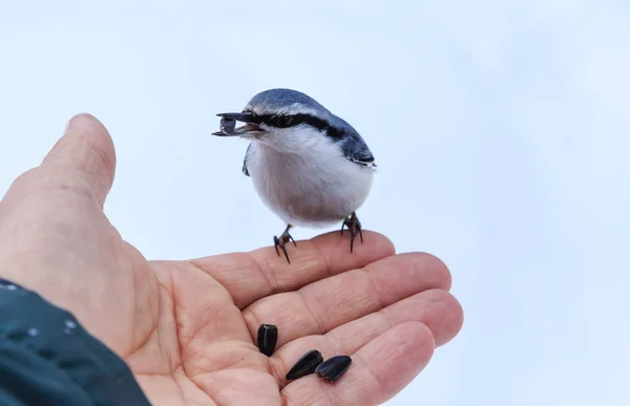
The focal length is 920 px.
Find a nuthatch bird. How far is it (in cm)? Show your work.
Position in the image: (302, 161)
Endpoints: (250, 100), (361, 240)
Size in pixels = sqrt((361 - 250)**2 + (240 - 100)**2) = 179 px
Real size ~ 6.2 cm
Depth = focal length * real size / size in pixels = 920 * 6.2 / 179 = 31.9 cm
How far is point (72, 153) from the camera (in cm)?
28.2
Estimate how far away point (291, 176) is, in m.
0.32
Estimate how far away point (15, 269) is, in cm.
24.5
